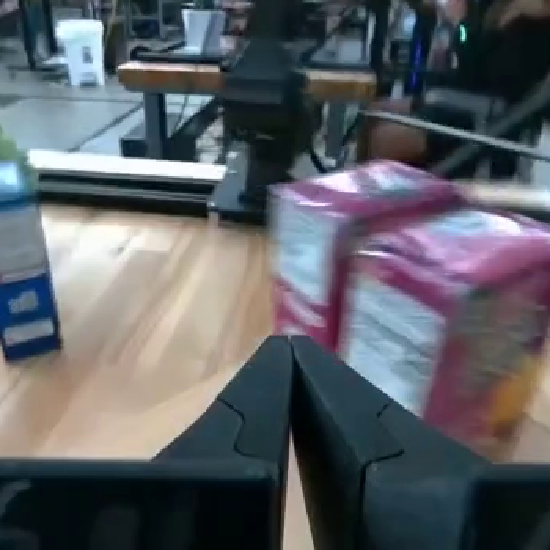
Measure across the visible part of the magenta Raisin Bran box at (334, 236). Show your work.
Actual size ≈ 8.8 cm
Endpoints: (275, 304), (398, 163)
Size in the image = √((398 − 275)² + (304 − 163)²) = 187 px
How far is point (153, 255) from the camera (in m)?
0.51
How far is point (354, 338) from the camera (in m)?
0.21
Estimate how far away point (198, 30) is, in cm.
176.7
